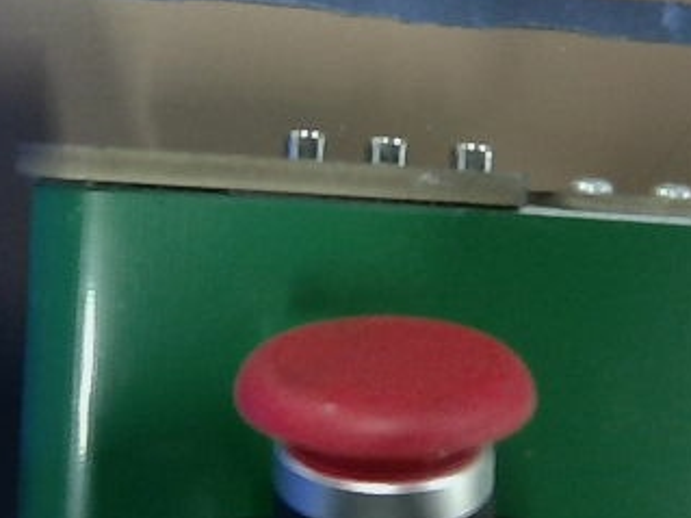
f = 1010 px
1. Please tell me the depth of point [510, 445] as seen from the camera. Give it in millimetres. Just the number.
178
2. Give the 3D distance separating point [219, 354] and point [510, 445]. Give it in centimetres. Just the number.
5.3
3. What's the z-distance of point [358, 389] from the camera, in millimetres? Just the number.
136
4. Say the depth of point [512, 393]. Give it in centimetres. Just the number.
13.9
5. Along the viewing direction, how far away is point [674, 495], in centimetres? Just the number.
18.4
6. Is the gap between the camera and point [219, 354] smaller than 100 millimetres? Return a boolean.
False
